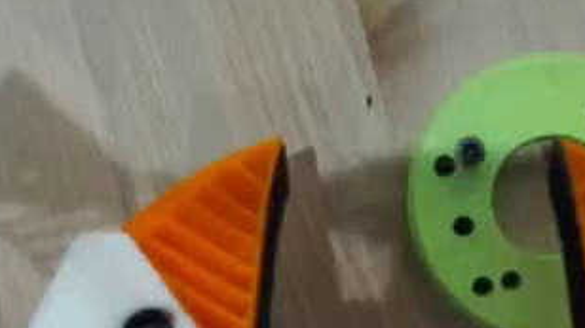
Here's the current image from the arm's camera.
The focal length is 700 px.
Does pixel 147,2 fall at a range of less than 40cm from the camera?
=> Yes
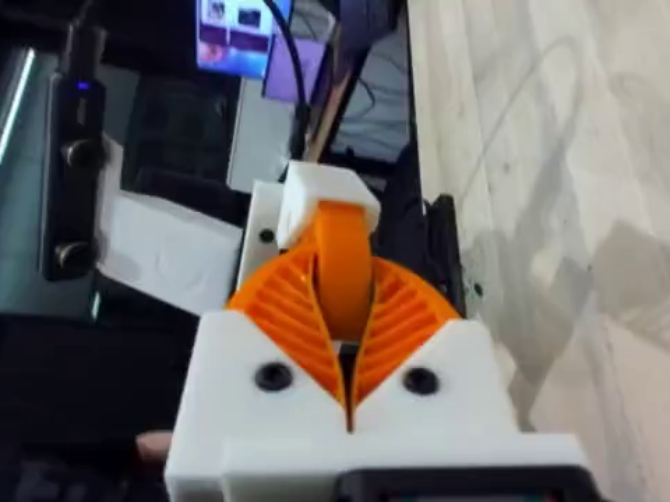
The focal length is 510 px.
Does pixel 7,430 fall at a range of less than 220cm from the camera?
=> Yes
